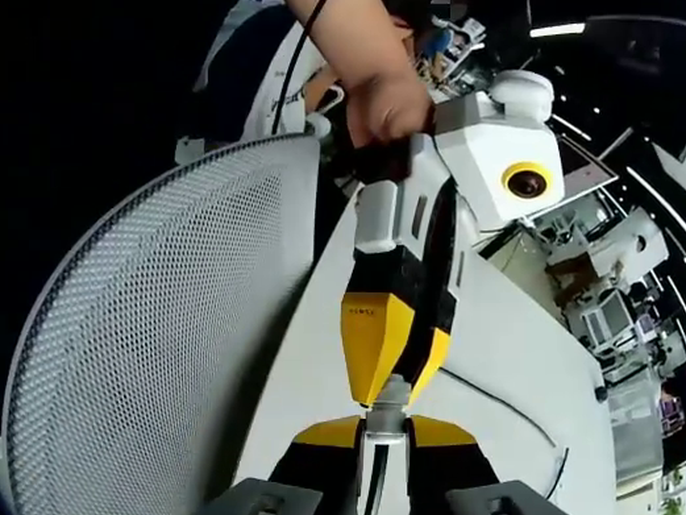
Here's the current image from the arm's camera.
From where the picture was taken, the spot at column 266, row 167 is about 21.9 centimeters away.
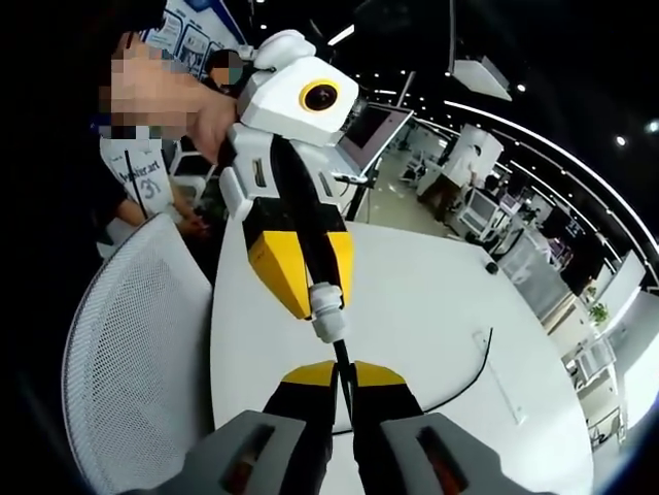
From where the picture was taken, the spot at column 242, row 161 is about 11.5 centimeters away.
